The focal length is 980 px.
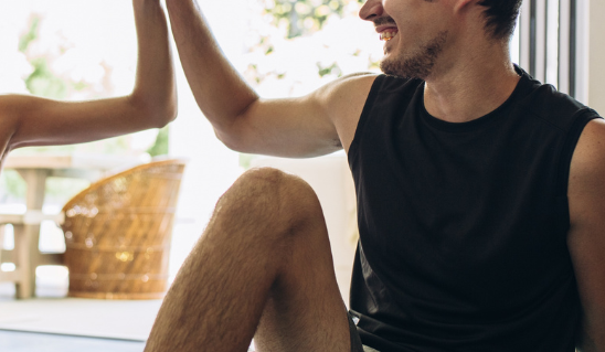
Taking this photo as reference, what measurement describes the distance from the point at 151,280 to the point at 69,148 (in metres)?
0.94

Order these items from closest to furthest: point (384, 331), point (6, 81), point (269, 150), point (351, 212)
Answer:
point (384, 331) → point (269, 150) → point (351, 212) → point (6, 81)

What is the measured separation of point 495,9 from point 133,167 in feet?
11.9

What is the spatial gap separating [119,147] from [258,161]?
10.4 feet

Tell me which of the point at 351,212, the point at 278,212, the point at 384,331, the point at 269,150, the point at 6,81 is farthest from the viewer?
the point at 6,81

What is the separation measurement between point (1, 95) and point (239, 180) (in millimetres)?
765

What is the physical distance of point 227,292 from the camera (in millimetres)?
1107

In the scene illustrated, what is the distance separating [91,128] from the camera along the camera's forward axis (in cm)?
174

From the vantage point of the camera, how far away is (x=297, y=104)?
164 cm

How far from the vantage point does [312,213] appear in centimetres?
119

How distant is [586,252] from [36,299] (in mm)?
4001

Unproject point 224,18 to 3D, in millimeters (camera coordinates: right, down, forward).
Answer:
(-441, -893, 5532)

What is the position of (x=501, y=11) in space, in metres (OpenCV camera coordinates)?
(0.29, -0.24, 1.48)

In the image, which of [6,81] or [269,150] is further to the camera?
[6,81]

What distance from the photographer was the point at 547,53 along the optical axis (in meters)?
2.92

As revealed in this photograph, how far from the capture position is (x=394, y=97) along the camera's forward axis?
1498 mm

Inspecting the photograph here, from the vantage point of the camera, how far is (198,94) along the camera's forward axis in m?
1.72

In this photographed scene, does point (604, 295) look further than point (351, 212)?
No

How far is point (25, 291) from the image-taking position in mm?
4895

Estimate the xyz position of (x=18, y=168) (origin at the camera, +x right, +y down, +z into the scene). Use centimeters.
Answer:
(-145, -4, 486)

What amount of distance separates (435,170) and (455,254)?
0.12 meters

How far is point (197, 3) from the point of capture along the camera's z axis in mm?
1740

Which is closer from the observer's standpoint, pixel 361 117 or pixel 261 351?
pixel 261 351
